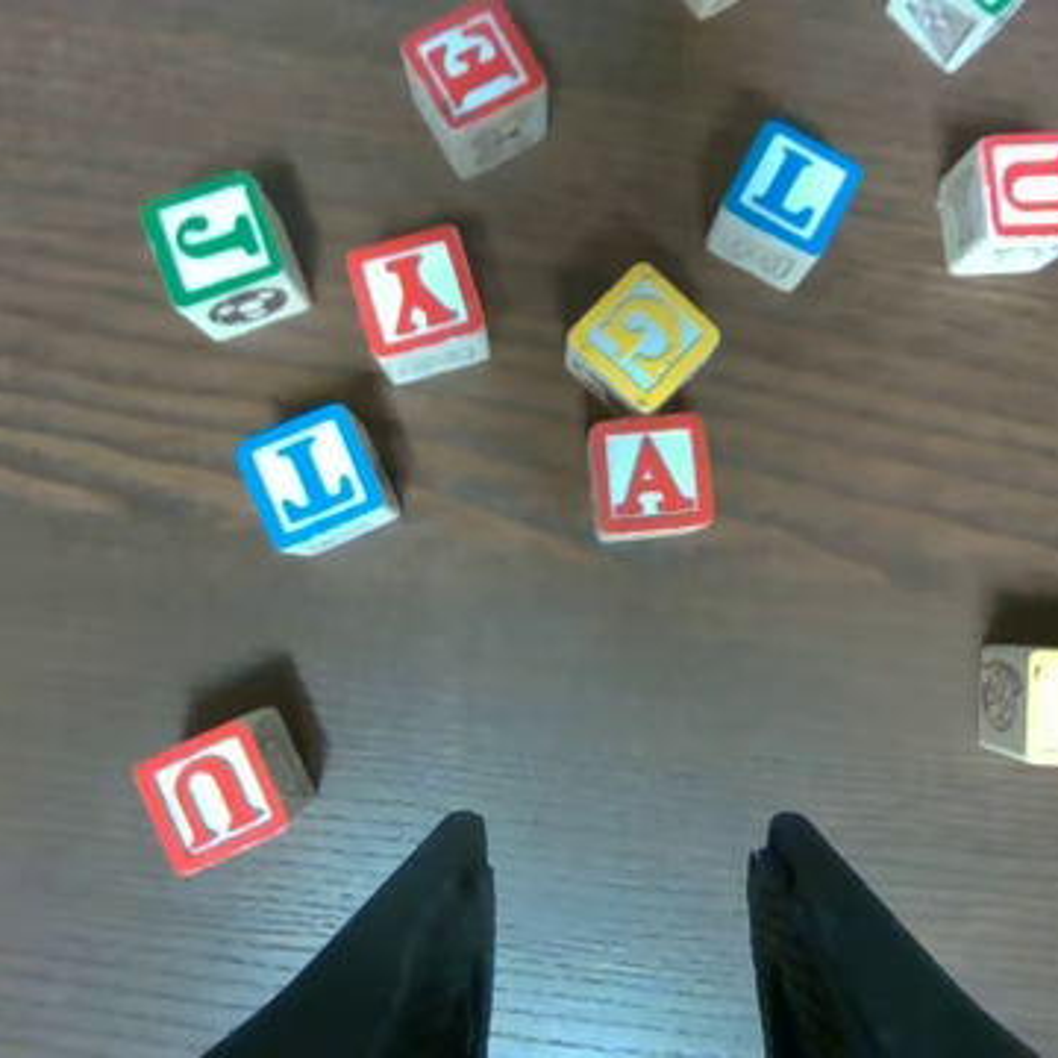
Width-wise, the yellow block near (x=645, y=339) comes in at 32 mm.
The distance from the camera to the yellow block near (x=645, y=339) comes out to 252 mm.
